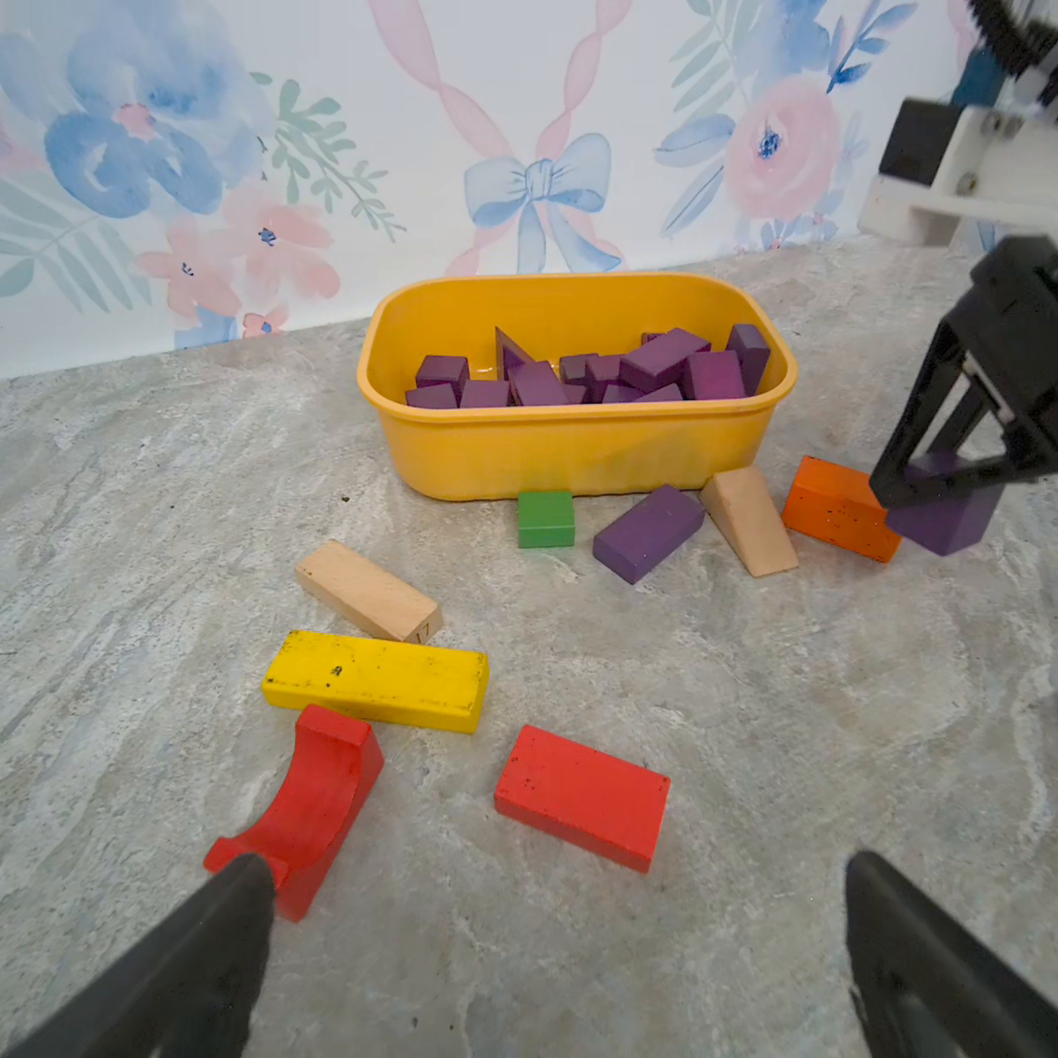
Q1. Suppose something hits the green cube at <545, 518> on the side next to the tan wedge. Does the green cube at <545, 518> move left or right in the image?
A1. left

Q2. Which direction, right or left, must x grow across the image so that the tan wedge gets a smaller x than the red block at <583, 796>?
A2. left

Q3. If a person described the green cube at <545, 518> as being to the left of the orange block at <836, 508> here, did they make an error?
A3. no

